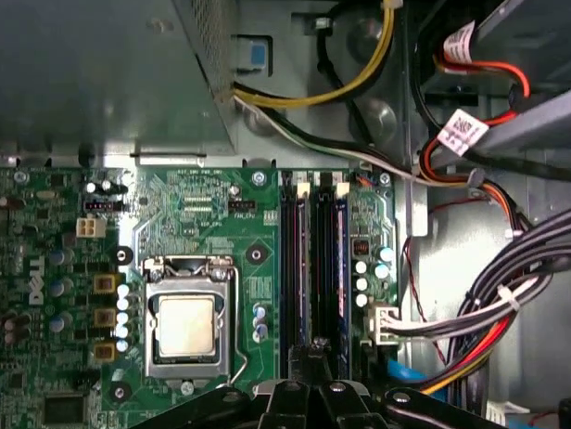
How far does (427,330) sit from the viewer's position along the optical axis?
6.63 inches

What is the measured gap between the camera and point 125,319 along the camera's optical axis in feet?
0.641

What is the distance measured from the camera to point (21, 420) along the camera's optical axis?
0.197 meters

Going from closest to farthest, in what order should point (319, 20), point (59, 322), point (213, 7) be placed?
point (213, 7), point (59, 322), point (319, 20)

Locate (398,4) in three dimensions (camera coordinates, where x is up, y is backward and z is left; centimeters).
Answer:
(8.7, -15.1, -4.7)

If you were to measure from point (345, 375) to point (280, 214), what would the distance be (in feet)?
0.301

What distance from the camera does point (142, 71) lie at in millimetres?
106

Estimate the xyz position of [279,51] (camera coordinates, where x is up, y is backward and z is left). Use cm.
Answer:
(10.1, -22.8, 0.4)

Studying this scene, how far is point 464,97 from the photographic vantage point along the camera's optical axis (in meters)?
0.225

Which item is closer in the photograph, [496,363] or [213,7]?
[213,7]

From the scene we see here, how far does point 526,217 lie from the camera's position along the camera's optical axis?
178mm

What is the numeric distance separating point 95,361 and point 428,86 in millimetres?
244

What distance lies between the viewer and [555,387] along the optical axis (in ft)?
0.762

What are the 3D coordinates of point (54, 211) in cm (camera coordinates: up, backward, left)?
(0.2, -20.4, 13.0)

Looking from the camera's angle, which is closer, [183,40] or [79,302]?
[183,40]

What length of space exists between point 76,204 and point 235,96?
108 mm

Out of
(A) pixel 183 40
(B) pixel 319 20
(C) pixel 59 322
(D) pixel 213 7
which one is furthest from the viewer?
(B) pixel 319 20

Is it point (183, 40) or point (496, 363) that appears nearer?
point (183, 40)

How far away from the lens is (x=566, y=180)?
15.0cm

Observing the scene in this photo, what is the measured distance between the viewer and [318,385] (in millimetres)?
114

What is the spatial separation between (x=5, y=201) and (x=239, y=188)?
0.125 m

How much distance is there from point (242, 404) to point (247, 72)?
190 mm

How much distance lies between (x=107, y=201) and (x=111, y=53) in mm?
127
